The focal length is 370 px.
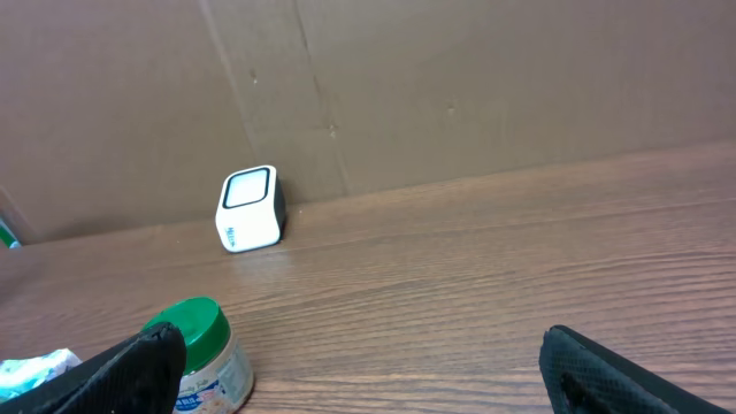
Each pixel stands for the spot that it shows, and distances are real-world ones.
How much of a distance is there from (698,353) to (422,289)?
0.22m

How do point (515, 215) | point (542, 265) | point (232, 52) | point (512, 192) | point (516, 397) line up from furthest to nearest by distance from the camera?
point (232, 52), point (512, 192), point (515, 215), point (542, 265), point (516, 397)

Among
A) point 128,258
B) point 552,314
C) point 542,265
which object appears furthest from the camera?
point 128,258

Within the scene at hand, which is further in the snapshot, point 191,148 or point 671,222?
point 191,148

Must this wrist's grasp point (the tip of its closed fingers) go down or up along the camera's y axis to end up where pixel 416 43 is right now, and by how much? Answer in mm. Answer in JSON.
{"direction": "up", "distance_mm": 265}

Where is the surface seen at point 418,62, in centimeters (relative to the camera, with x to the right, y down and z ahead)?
(7.7, -20.7, 53.9)

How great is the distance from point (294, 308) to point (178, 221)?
1.506ft

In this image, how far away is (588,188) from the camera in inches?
19.33

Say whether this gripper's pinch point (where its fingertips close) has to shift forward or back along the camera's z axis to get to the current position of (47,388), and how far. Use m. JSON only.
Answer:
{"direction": "back", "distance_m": 0.034}

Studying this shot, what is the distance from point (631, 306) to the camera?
306 millimetres

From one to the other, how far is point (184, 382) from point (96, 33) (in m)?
0.60

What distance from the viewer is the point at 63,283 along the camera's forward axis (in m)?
0.60

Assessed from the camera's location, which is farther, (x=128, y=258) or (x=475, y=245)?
(x=128, y=258)

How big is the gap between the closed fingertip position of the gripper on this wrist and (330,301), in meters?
0.32

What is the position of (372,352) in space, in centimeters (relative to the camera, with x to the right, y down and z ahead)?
(0.7, 12.9, 32.8)

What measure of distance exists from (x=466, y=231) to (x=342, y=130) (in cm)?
26.4

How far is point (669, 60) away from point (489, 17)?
24.3 centimetres

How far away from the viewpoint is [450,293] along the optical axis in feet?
1.22

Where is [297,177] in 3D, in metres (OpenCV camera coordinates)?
(-0.119, -0.049, 0.659)

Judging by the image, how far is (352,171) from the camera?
25.05 inches

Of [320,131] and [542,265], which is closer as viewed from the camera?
[542,265]

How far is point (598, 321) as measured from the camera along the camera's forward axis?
0.987 ft

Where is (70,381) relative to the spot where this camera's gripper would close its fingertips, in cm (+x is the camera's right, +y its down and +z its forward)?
(-5.0, -0.5, -3.2)

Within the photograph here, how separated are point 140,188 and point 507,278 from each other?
68.9 centimetres

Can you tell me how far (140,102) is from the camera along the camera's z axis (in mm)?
640

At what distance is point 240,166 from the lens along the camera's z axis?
666 mm

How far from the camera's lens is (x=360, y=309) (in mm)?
381
